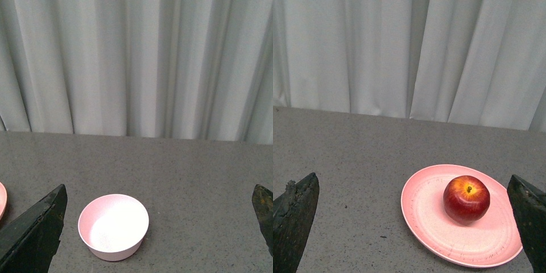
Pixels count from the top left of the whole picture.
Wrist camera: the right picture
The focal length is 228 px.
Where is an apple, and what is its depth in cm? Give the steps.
Position in the image: (465, 198)
Edge pixels: (449, 216), (482, 182)
Size in the image = sqrt((482 - 449)**2 + (216 - 182)**2) = 47 px
True size ~ 8.4 cm
Distance = focal length * true size / size in the image = 228 * 8.4 / 47 = 40.7 cm
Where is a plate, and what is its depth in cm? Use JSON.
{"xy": [436, 228], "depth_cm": 40.2}
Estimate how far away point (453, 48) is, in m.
0.633
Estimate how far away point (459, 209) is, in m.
0.381
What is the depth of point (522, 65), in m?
0.634
